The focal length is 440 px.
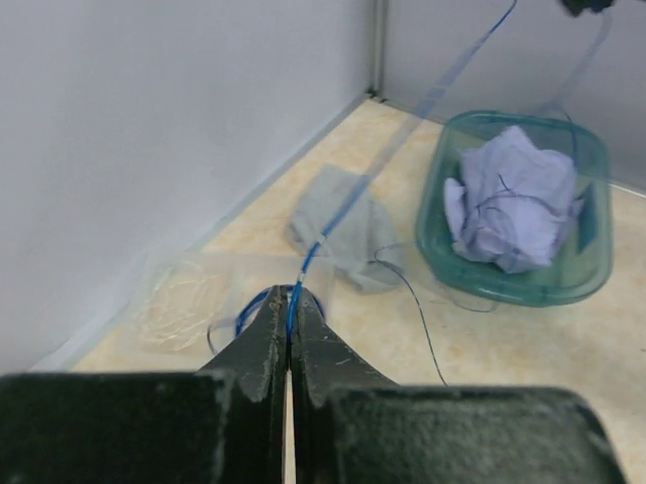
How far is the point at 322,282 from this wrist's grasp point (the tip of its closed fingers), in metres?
0.53

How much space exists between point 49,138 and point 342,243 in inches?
16.61

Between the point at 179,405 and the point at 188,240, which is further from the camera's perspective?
the point at 188,240

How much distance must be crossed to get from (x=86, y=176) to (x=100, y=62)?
145 millimetres

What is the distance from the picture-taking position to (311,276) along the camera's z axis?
26.92 inches

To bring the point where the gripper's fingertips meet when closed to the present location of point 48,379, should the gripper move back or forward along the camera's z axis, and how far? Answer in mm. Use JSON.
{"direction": "back", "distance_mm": 116}

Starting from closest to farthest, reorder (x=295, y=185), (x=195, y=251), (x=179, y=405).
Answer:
(x=179, y=405) < (x=195, y=251) < (x=295, y=185)

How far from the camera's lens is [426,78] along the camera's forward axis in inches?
37.44

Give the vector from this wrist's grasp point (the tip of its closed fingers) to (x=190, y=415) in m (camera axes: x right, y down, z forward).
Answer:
(0.001, -0.006, -0.117)

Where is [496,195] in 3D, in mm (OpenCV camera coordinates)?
(257, -70, 671)

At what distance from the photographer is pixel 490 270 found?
2.215 feet

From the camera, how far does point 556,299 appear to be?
565mm

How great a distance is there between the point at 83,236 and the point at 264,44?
409mm

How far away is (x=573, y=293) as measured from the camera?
22.30 inches

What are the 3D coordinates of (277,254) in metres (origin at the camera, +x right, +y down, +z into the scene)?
(-0.078, 0.021, 0.726)

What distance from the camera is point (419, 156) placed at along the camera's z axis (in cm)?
85.2

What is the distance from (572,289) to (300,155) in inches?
20.82

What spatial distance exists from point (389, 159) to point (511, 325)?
0.38m

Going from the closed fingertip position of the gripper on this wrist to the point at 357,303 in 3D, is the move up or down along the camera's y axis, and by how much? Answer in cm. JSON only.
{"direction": "down", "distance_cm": 7.2}

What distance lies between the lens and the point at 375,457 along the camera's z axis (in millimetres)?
31

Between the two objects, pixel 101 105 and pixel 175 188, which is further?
pixel 175 188

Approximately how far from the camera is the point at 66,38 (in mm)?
449

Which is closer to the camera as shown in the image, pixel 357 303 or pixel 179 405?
pixel 179 405

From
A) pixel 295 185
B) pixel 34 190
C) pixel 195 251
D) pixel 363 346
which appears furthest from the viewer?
pixel 295 185

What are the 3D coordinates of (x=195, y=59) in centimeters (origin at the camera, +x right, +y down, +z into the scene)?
(-18.0, -25.6, 59.9)

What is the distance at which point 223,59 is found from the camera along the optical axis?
0.64 m

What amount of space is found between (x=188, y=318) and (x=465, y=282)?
403 mm
